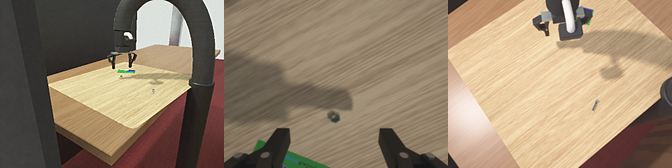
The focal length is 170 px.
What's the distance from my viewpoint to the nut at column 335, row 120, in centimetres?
~16.9 centimetres
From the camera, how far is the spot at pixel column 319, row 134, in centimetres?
~17.6 centimetres
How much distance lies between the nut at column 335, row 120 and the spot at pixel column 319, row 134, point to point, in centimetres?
~2.4 centimetres
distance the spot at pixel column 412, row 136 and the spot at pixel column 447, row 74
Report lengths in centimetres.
~7.3 centimetres
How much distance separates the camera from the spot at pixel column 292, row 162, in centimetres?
~18.4 centimetres
